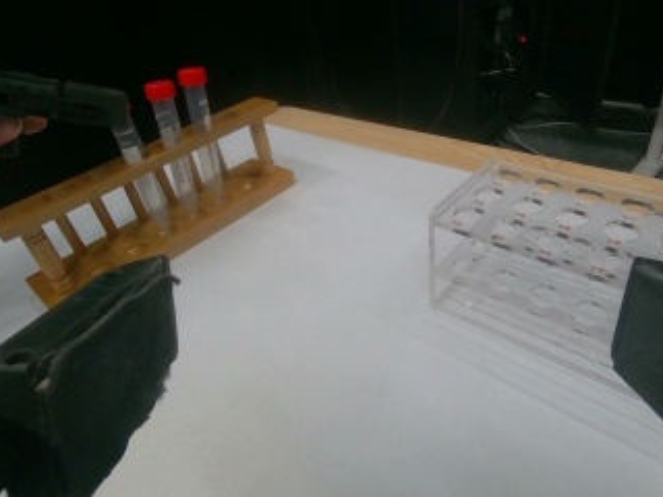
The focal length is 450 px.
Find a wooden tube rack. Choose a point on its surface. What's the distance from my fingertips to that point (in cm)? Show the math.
Where the fingertips would meet: pixel (382, 274), depth ≈ 11.2 cm
Wooden tube rack: pixel (257, 181), depth ≈ 44.5 cm
Forward = object depth − fingertip depth = 44.5 − 11.2 = 33.3 cm
Right of the fingertips ≈ -9.7 cm
Down from the fingertips ≈ -7.2 cm
Total distance = √(forward² + right² + down²) = √(33.3² + (-9.7)² + (-7.2)²) = 35.4 cm
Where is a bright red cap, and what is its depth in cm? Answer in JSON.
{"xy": [160, 90], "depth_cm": 33.9}
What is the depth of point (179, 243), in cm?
38.3
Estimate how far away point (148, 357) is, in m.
0.08
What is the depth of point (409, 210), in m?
0.39
